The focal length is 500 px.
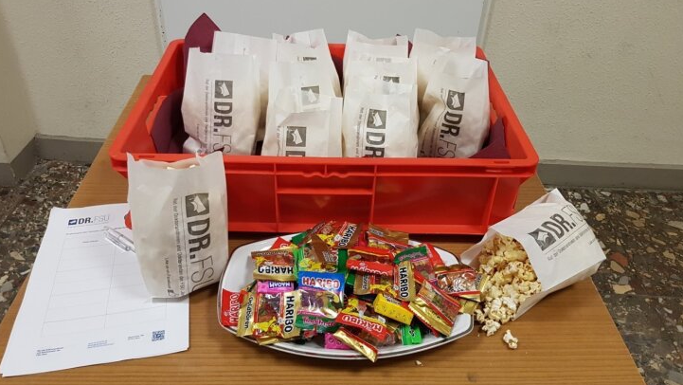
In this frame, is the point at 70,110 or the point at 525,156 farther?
the point at 70,110

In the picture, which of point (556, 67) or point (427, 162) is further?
point (556, 67)

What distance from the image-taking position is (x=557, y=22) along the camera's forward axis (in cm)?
134

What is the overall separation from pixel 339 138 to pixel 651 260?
1.15 metres

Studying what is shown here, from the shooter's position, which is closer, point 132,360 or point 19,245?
point 132,360

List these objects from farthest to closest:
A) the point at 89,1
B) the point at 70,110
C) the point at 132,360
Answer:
the point at 70,110
the point at 89,1
the point at 132,360

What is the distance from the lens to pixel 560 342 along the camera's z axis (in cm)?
58

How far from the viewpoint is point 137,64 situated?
1.44 meters

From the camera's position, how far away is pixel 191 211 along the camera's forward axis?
1.77 ft

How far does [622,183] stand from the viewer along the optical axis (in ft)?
5.51

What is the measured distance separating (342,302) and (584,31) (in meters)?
1.18

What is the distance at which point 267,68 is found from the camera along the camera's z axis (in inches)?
30.8

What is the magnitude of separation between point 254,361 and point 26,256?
1.07 metres

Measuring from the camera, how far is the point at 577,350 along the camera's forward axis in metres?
0.57

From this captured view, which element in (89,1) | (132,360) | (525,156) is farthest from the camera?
(89,1)

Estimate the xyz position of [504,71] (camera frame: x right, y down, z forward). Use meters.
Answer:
(0.46, -0.34, 1.42)

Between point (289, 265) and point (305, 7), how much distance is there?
3.05 ft

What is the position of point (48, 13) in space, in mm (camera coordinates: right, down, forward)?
(-796, -486, 1365)

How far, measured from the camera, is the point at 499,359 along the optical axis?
1.82 ft

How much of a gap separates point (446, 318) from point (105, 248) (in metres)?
0.45

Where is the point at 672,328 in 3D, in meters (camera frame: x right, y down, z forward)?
(0.81, 0.33, 1.23)

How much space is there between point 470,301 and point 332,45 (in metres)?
0.55

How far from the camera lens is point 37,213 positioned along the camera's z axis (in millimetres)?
1458
